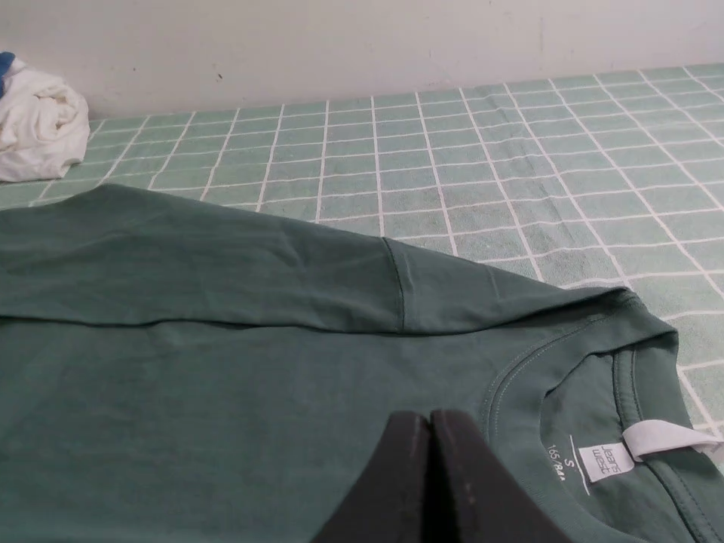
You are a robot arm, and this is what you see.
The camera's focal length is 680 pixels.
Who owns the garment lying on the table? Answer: Can't tell from the photo
I want to know how far the white neck label @ (x=671, y=442) is from the camera. Answer: The depth is 11.5 in.
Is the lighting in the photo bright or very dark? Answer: Fairly bright and even
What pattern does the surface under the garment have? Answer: It has a grid of pale lines on a green background.
